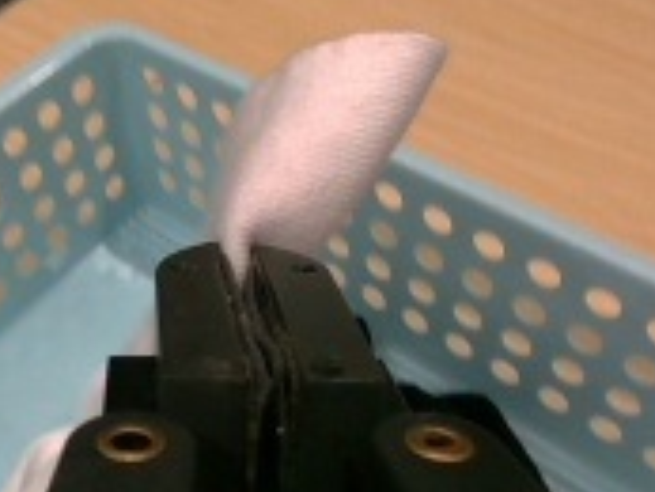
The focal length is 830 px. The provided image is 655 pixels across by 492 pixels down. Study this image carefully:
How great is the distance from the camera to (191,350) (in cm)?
8.1

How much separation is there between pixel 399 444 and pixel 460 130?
0.29 meters

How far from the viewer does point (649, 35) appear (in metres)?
0.39

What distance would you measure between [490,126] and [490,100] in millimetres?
16

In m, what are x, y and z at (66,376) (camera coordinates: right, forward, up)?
(-0.090, 0.273, -0.045)

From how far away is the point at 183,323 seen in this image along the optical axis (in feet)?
0.28

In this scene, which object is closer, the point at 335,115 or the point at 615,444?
the point at 335,115

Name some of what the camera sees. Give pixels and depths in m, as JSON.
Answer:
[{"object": "cloth", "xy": [319, 149], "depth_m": 0.111}, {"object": "basket", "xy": [531, 327], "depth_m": 0.236}]

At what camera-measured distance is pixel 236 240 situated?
0.12 metres

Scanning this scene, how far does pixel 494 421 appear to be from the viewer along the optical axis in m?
0.24

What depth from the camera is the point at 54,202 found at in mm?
275

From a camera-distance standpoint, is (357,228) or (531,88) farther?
(531,88)

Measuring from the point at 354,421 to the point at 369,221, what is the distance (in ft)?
0.56

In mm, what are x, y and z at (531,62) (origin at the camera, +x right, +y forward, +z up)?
(85, 378, 79)

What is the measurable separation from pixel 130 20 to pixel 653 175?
0.794 ft

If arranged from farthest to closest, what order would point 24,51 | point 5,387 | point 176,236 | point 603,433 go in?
1. point 24,51
2. point 176,236
3. point 5,387
4. point 603,433

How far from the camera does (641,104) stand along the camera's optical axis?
0.36 m

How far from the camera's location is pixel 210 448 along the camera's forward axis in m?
0.08
